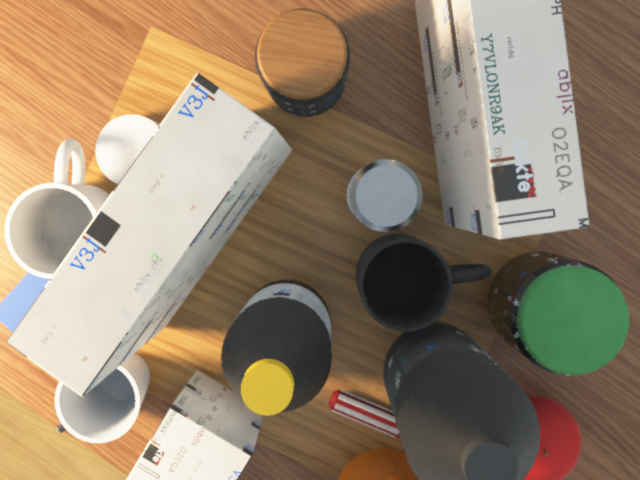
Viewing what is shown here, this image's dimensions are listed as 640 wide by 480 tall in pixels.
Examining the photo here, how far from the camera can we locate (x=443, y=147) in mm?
821

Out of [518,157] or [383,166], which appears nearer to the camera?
[518,157]

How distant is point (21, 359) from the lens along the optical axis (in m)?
0.90

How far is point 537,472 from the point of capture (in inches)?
32.93

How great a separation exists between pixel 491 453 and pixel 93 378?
230mm

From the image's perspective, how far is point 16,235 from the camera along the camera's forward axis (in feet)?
2.67

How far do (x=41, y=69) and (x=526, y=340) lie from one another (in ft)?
1.53

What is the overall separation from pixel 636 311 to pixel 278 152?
35.9 cm

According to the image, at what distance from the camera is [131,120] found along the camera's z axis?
0.85 m

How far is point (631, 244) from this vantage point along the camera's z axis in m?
0.89

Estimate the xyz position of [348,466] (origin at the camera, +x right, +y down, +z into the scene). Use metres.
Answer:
(0.024, 0.193, 0.884)

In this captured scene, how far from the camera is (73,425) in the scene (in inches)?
31.60

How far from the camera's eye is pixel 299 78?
734 millimetres

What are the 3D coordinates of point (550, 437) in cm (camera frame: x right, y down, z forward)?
(18.5, 15.9, 83.2)

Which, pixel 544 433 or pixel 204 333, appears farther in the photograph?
pixel 204 333

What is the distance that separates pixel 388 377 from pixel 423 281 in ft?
0.33

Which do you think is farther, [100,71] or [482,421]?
[100,71]
